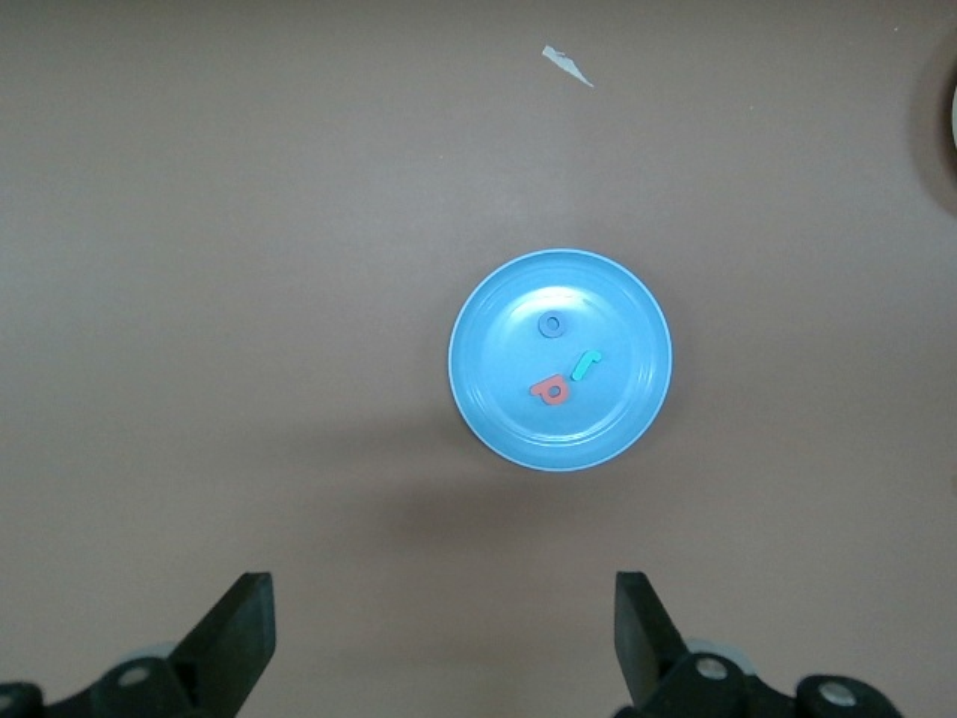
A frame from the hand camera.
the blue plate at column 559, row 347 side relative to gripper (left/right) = right
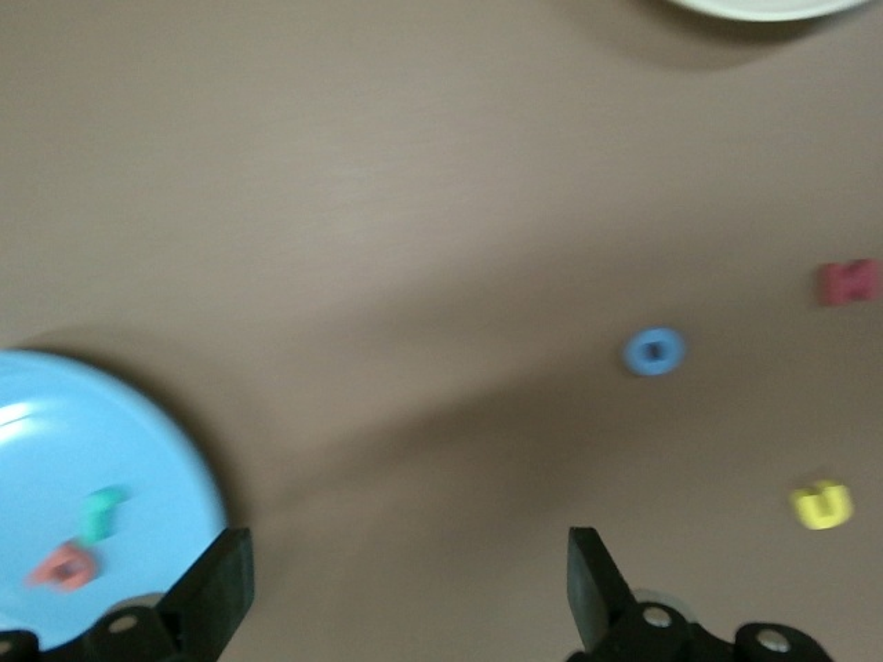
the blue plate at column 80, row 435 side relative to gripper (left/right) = left
